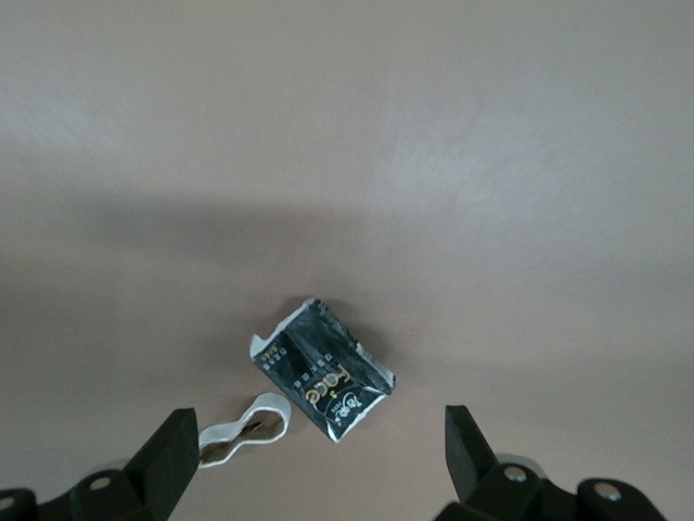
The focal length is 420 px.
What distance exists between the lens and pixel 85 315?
0.892 ft

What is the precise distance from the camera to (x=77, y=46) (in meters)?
0.246

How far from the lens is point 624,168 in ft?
0.811

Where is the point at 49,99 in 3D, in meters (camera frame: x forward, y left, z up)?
(0.251, 0.182, 0.098)

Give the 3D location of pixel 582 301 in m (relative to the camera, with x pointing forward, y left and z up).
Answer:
(0.261, -0.146, -0.024)

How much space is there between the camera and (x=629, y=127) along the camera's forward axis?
0.799ft

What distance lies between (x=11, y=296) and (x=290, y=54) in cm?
23.7

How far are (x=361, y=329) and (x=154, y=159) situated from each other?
0.544 feet

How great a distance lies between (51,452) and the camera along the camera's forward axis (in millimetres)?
288

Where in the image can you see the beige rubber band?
(244, 432)

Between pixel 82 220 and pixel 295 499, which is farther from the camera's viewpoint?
pixel 295 499

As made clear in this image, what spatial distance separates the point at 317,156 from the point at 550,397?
0.702 ft

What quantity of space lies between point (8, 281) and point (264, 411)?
0.186 m

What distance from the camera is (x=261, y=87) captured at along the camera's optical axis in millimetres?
247

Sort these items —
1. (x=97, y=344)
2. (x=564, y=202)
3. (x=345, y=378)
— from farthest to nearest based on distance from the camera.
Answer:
(x=97, y=344), (x=564, y=202), (x=345, y=378)

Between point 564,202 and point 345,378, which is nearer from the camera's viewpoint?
point 345,378

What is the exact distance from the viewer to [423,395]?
274 mm

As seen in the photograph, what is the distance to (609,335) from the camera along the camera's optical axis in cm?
26.3

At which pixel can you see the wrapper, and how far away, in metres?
(322, 370), 0.232 metres
